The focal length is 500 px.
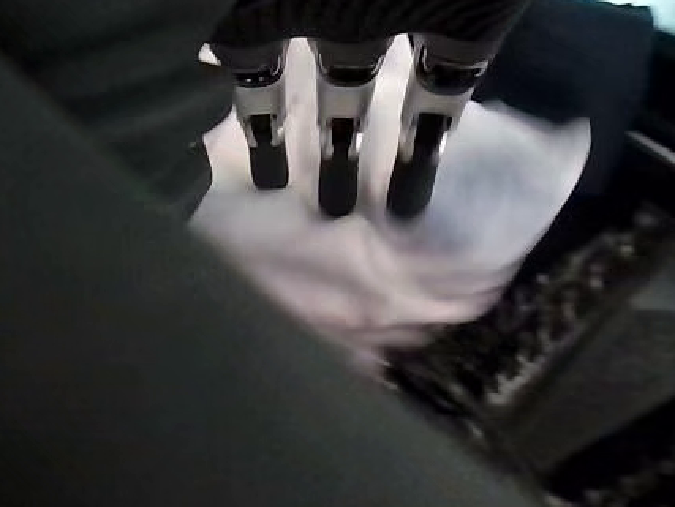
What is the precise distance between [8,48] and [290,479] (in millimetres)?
52

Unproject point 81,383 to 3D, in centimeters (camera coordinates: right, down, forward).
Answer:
(-2.2, 1.1, 4.0)

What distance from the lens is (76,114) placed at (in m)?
0.058

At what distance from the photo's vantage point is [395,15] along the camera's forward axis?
0.274 feet

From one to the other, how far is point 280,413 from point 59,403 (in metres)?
0.019

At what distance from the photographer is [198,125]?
3.05 inches

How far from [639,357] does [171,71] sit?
13.9cm

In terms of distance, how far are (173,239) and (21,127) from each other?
18 millimetres

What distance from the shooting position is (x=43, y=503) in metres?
0.036

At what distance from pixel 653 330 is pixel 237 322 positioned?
0.135 m

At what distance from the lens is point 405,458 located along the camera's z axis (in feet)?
0.159

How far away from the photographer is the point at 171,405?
4.2cm

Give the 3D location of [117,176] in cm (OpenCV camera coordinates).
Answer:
(-2.4, -0.8, 5.2)

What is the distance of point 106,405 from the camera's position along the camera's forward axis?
0.040 m

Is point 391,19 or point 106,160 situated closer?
point 106,160

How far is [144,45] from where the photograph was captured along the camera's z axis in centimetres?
6.0

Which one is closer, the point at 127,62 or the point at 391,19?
the point at 127,62

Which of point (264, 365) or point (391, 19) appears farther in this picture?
point (391, 19)

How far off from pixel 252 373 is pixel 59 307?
0.019m

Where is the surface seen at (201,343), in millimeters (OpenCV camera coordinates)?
(-13, 9, 46)

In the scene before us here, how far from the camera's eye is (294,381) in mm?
48
